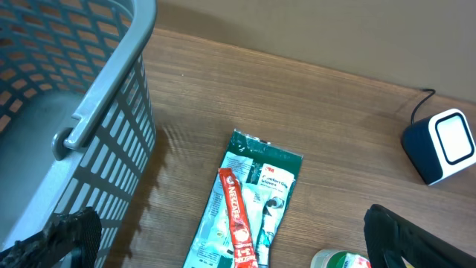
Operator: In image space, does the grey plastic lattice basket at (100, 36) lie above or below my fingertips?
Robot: above
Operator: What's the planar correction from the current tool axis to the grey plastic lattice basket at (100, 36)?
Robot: left: 7.0 inches and up: 2.0 inches
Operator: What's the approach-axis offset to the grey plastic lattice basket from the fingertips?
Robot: approx. 10.1 inches
